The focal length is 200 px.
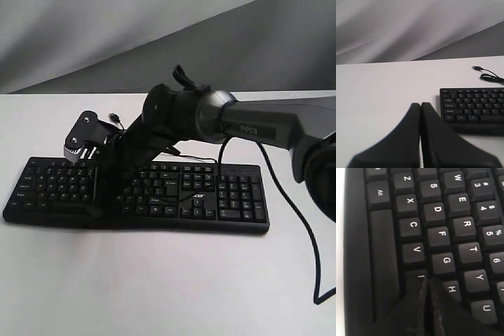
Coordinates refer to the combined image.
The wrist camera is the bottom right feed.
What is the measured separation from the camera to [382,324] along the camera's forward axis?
68mm

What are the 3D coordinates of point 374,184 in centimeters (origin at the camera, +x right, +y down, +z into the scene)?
(-3.5, -5.1, 15.5)

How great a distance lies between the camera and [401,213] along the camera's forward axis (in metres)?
0.15

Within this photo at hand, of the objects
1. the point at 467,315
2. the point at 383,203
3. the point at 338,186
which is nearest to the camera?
the point at 467,315

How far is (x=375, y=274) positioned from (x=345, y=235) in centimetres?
3.9

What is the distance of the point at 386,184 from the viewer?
15.4 cm

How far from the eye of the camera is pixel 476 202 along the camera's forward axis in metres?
0.15

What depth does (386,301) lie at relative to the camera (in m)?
0.13

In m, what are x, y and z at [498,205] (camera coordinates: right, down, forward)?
(0.057, -0.034, 0.148)

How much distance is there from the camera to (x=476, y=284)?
131mm

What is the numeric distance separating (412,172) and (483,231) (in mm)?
72

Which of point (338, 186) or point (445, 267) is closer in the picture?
point (445, 267)

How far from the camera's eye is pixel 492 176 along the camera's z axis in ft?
0.51

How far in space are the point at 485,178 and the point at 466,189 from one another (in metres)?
0.02

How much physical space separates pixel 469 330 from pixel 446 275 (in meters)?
0.07

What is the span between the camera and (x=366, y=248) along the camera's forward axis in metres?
0.14

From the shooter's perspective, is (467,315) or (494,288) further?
(494,288)
